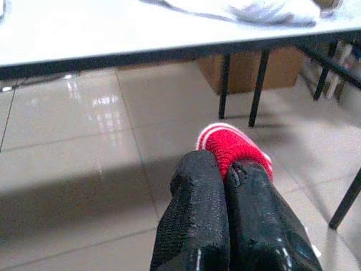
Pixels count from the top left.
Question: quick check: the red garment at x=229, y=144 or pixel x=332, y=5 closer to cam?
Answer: red garment at x=229, y=144

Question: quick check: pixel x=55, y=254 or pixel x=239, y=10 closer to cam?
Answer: pixel x=239, y=10

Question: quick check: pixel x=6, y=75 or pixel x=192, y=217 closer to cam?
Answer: pixel x=192, y=217

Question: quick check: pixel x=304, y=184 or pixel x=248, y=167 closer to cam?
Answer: pixel x=248, y=167

